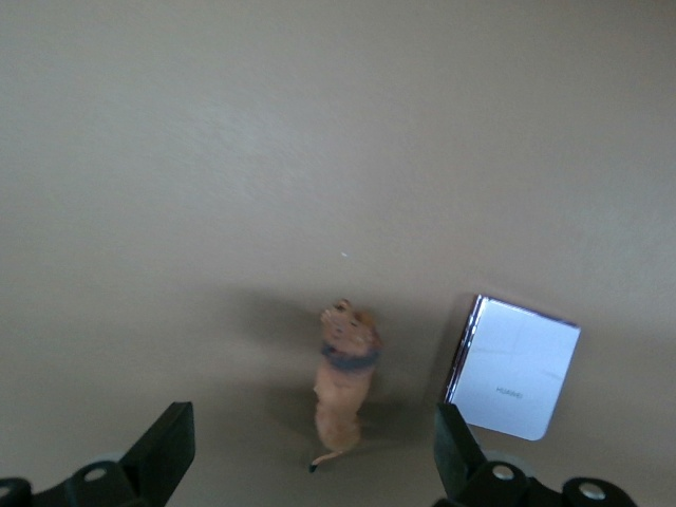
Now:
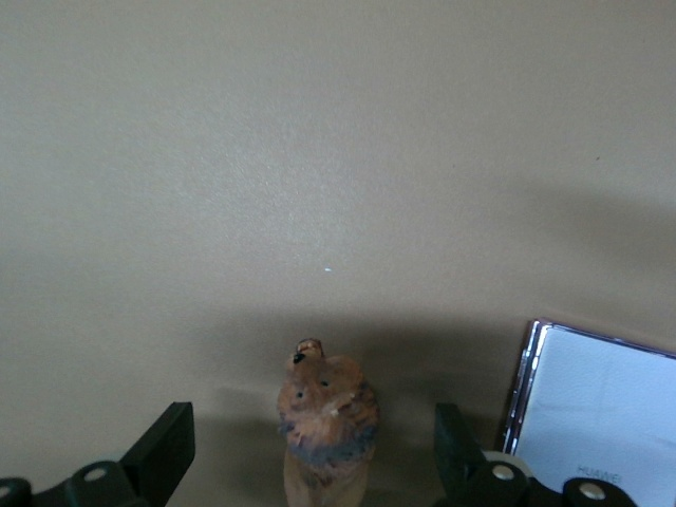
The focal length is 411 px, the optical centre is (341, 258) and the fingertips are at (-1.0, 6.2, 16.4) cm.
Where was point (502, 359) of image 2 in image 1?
[455, 320]
